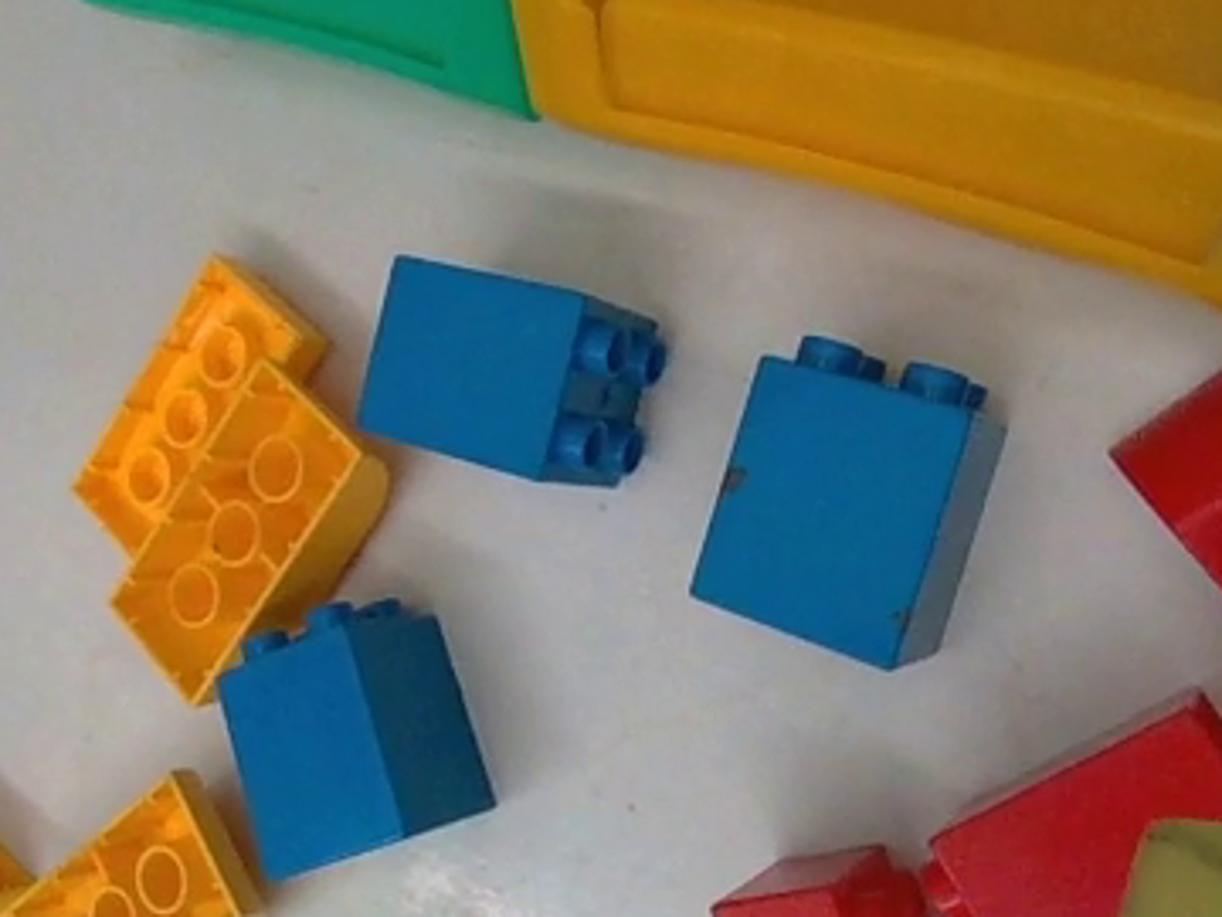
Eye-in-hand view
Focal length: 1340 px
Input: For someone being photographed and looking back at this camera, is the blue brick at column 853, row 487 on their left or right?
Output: left
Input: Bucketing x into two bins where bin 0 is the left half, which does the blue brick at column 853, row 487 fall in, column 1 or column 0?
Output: column 1
